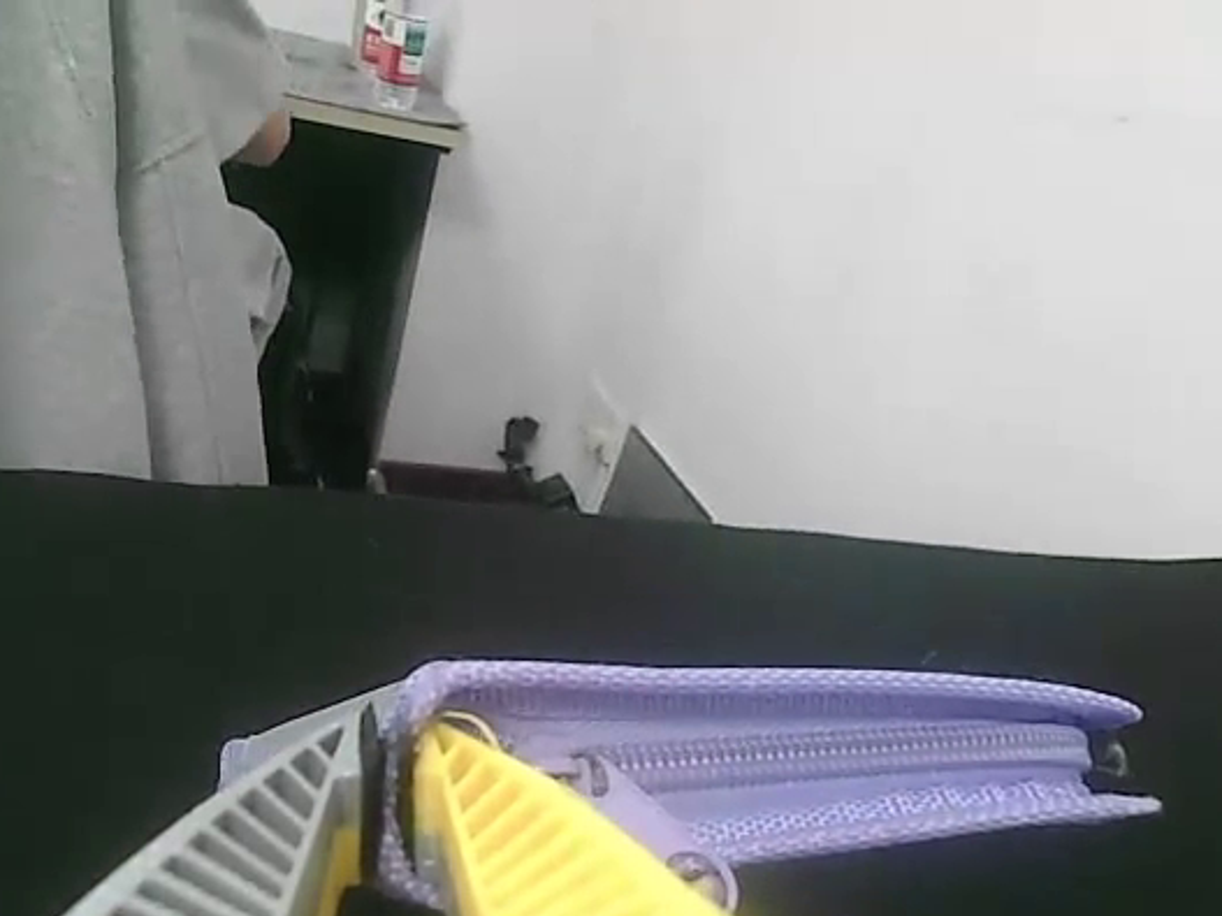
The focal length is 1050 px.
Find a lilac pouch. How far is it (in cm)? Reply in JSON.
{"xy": [731, 766], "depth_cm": 19.0}
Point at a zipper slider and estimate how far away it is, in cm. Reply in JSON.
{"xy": [634, 805], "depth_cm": 17.0}
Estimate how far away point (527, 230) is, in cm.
201.6
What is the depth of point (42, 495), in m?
0.450
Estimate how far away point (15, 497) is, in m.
0.443
